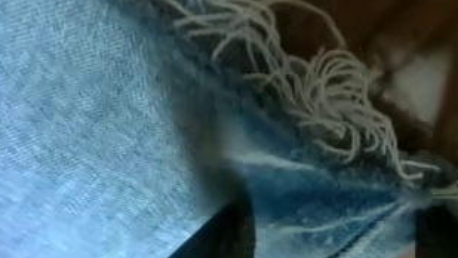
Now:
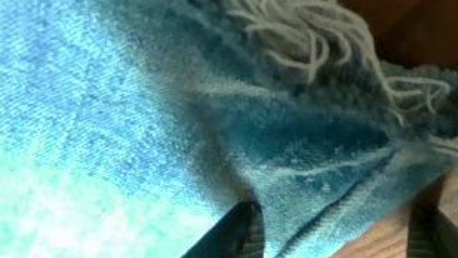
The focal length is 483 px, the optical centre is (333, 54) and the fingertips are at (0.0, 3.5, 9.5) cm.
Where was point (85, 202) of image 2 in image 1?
[91, 241]
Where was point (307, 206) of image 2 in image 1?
out of view
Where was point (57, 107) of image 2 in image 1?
[99, 157]
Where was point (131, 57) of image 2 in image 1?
[184, 126]
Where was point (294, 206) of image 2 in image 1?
out of view
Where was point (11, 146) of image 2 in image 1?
[42, 184]
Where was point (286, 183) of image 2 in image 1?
[290, 239]
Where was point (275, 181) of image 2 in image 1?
[278, 238]
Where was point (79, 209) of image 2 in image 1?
[82, 247]
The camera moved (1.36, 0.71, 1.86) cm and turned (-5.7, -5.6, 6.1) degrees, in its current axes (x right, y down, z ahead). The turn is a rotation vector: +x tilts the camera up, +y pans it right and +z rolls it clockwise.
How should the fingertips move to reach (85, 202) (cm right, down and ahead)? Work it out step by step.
Match in image 1: (91, 241)
Lens distortion: small
Corrected for the turn = (91, 241) rotated by (5.7, 5.6, -6.1) degrees = (171, 202)
Disparity in x = 171 - 85 = 86 px
Pixels from centre = 171 - 333 = -162 px
Depth = (focal length · move right - pixels from centre · move ahead) / disparity = (483 · 1.36 - (-162) · 1.86) / 86 = (656.88 - (-301.32)) / 86 = 958.2 / 86 = 11.1 cm
Right of the camera = (x - centre x) · depth / focal length = (85 - 333) · 11.1 / 483 = -5.7 cm
Down from the camera = (y - centre y) · depth / focal length = (202 - 54) · 11.1 / 483 = 3.4 cm
Offset = (right, down, depth) - fingertips = (-5.7, 3.4, 11.1) - (0.0, 3.5, 9.5) = (-5.7, -0.1, 1.6) cm
Between the fingers? no
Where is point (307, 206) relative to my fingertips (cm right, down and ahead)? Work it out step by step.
Match in image 1: out of view, so can't triangulate
Estimated depth ≈ 9.5 cm
Right of the camera = (x - centre x) · depth / focal length = (307 - 333) · 9.5 / 483 = -0.5 cm
Down from the camera = (y - centre y) · depth / focal length = (206 - 54) · 9.5 / 483 = 3.0 cm
Offset = (right, down, depth) - fingertips = (-0.5, 3.0, 9.5) - (0.0, 3.5, 9.5) = (-0.5, -0.5, 0.0) cm
Between the fingers? yes
